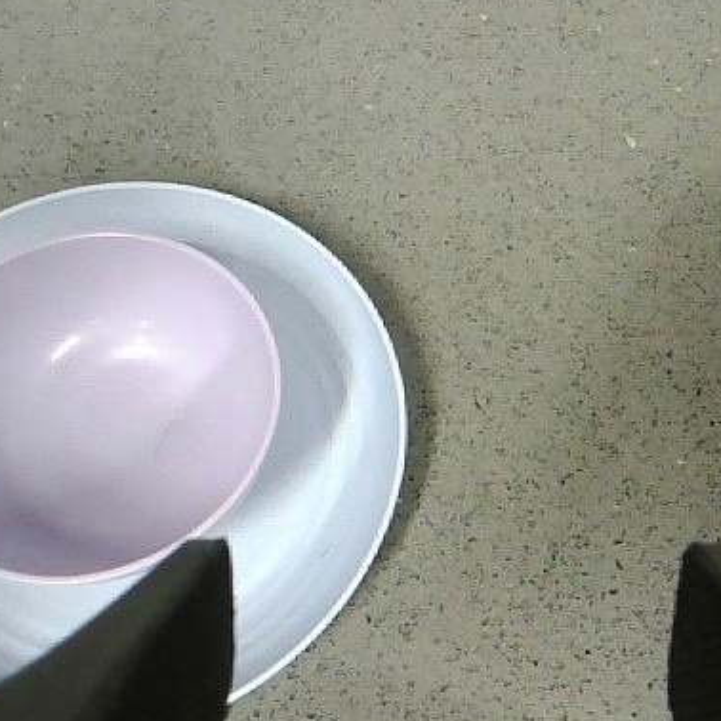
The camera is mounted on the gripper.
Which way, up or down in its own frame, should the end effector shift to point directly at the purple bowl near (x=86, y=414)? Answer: down
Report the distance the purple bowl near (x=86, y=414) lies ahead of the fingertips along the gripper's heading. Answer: 25.5 cm
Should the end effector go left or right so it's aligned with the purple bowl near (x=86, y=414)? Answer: left
